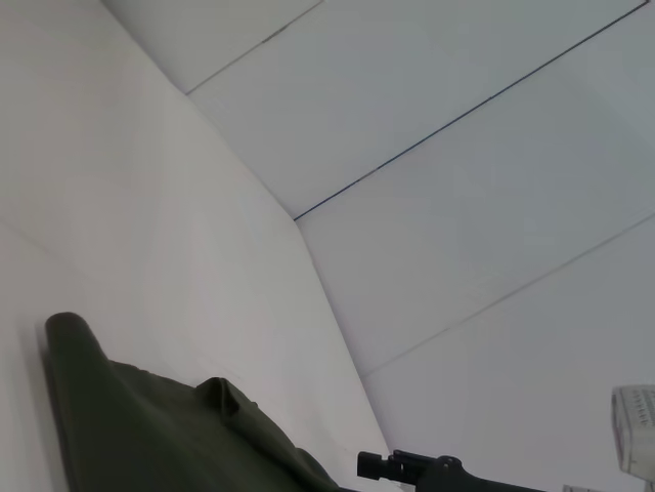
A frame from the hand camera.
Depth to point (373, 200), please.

roughly 121.8 cm

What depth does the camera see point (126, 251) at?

roughly 50.3 cm

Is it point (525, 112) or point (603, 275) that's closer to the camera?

point (603, 275)

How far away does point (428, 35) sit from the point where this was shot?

roughly 105.3 cm

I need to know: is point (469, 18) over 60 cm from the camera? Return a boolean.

true

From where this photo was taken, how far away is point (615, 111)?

roughly 106.4 cm

